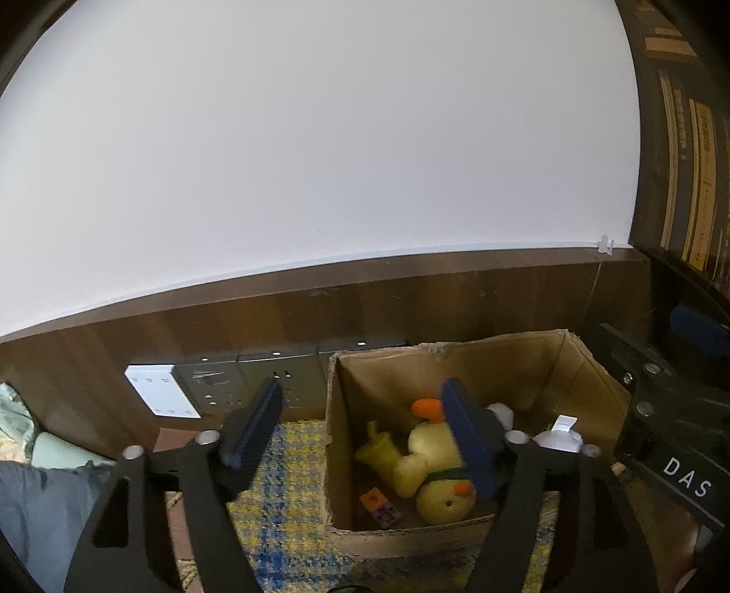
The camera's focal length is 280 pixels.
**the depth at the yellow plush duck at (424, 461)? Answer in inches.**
Approximately 9.0 inches

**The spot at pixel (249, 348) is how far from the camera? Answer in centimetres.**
Approximately 25.8 centimetres

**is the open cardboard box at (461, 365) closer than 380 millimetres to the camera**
Yes

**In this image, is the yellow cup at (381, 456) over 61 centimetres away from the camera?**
No

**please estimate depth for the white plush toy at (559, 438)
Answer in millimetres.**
Approximately 164 millimetres

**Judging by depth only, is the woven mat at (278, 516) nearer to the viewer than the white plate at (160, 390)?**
Yes

